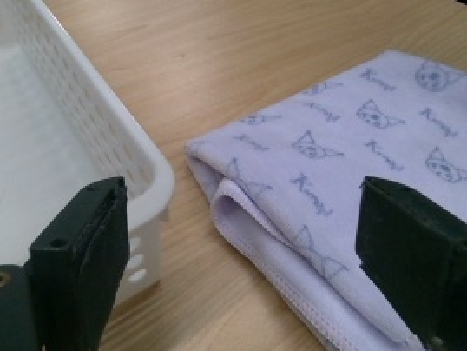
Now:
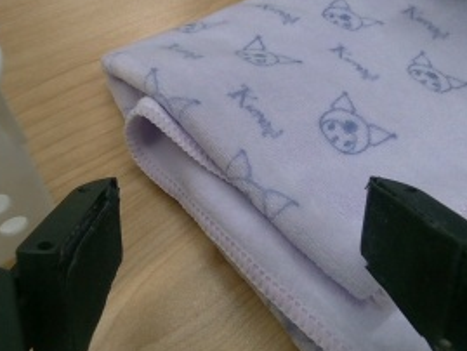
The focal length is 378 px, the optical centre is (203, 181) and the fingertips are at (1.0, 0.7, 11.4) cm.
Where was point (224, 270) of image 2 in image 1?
[287, 316]
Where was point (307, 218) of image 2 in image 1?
[355, 280]
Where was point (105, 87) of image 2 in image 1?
[185, 164]
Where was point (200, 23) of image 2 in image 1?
[260, 116]
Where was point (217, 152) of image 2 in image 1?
[287, 227]
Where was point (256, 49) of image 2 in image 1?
[307, 142]
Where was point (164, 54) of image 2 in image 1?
[238, 145]
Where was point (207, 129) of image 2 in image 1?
[278, 209]
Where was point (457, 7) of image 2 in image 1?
[463, 112]
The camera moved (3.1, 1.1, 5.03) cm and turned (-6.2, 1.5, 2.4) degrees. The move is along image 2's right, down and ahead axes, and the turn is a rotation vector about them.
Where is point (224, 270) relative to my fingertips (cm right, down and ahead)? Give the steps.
Same point in image 1: (287, 316)
Lens distortion: small
Corrected for the turn = (287, 316) rotated by (6.2, -1.5, -2.4) degrees = (279, 268)
Shift in x = 279 − 224 = 55 px
Pixels from centre = 279 − 203 = 76 px
Depth = (focal length × move right − pixels from centre × move ahead) ÷ shift = (378 × 3.1 − 76 × 5.03) ÷ 55 = (1171.8 − 382.28) ÷ 55 = 789.52 ÷ 55 = 14.4 cm
Right of the camera = (x − centre x) × depth ÷ focal length = (224 − 203) × 14.4 ÷ 378 = 0.8 cm
Down from the camera = (y − centre y) × depth ÷ focal length = (270 − 181) × 14.4 ÷ 378 = 3.4 cm
From the fingertips = (right, down, depth) − fingertips = (0.8, 3.4, 14.4) − (1.0, 0.7, 11.4) = (-0.2, 2.7, 3.0) cm
Between the fingers? no
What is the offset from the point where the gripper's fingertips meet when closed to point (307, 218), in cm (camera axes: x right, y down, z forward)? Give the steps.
Same point in image 1: (355, 280)
Lens distortion: small
Corrected for the turn = (355, 280) rotated by (6.2, -1.5, -2.4) degrees = (344, 231)
Shift in x = 344 − 307 = 37 px
Pixels from centre = 344 − 203 = 141 px
Depth = (focal length × move right − pixels from centre × move ahead) ÷ shift = (378 × 3.1 − 141 × 5.03) ÷ 37 = (1171.8 − 709.23) ÷ 37 = 462.57 ÷ 37 = 12.5 cm
Right of the camera = (x − centre x) × depth ÷ focal length = (307 − 203) × 12.5 ÷ 378 = 3.4 cm
Down from the camera = (y − centre y) × depth ÷ focal length = (218 − 181) × 12.5 ÷ 378 = 1.2 cm
From the fingertips = (right, down, depth) − fingertips = (3.4, 1.2, 12.5) − (1.0, 0.7, 11.4) = (2.4, 0.5, 1.1) cm
Between the fingers? maybe
